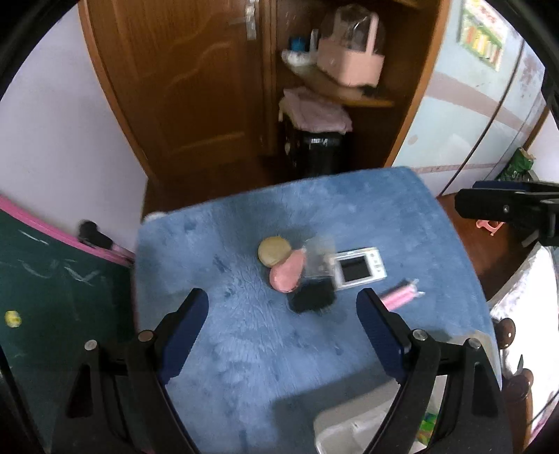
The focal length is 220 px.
**I'm wondering how far the surface at x=173, y=275 is from the surface at x=371, y=130. No need to be exact.**
35 inches.

**I'm wondering how far the surface at x=244, y=386 is from the surface at x=342, y=79. No need to be exact.**
35 inches.

**I'm wondering how far the surface at x=98, y=268 is from the surface at x=177, y=181. No need to be exact.**
41 inches.

**How far back from the surface at x=98, y=268 is the surface at x=177, y=181 along the optical axis? No need to be exact.**
36 inches.

